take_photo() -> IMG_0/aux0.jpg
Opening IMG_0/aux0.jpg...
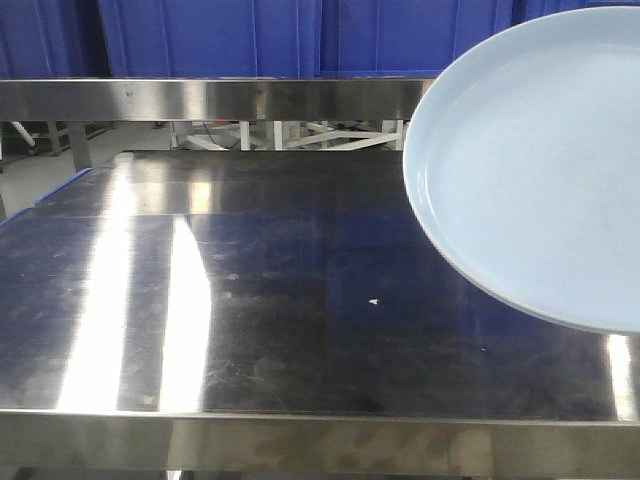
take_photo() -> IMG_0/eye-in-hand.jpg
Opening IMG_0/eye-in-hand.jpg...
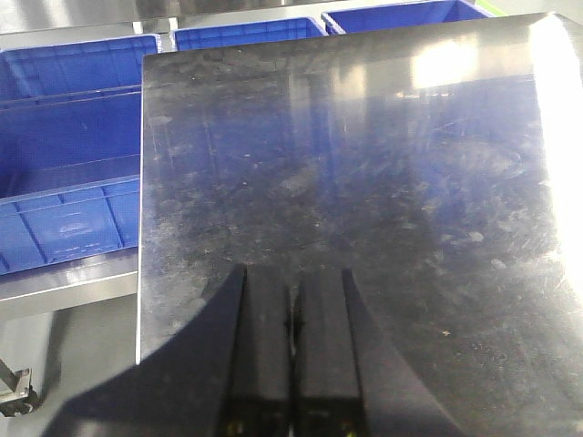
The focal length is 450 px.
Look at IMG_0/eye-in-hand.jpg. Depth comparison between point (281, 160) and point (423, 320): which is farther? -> point (281, 160)
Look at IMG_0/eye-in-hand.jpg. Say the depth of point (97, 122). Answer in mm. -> 930 millimetres
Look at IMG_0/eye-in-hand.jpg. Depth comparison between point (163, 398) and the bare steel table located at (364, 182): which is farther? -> the bare steel table located at (364, 182)
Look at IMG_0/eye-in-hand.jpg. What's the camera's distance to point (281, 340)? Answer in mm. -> 90 millimetres
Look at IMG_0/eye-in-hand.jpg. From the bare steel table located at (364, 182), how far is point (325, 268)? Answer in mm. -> 100 millimetres
